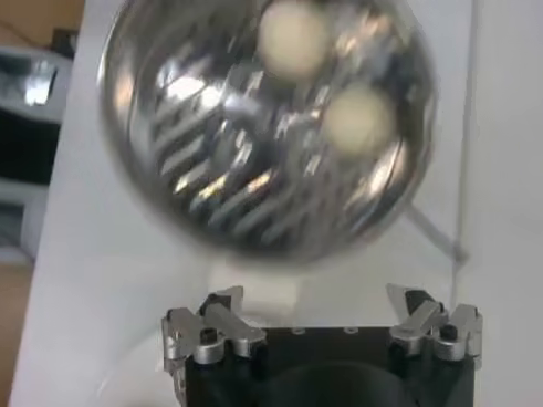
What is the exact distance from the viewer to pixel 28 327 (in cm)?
48.4

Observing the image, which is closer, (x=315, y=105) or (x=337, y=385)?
(x=337, y=385)

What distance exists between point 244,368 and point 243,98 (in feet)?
0.992

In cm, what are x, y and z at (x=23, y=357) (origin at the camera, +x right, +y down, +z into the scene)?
(-31.4, 19.6, 48.0)

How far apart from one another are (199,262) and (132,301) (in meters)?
0.101

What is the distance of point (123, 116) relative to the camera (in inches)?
13.69

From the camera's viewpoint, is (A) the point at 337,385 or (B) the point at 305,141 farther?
(B) the point at 305,141

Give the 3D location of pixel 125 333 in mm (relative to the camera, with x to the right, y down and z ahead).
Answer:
(-192, 172, 492)

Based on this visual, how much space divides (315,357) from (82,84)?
0.522m

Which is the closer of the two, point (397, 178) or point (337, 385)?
point (337, 385)

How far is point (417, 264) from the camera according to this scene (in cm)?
53.2

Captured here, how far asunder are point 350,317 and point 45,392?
1.342ft

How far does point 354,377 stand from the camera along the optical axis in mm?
126

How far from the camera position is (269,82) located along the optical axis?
1.275ft

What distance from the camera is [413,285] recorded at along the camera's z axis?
1.733ft

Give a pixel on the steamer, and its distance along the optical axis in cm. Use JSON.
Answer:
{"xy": [219, 166], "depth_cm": 38.0}

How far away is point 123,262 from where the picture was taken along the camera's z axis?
50.2cm

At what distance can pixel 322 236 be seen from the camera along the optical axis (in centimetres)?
38.7
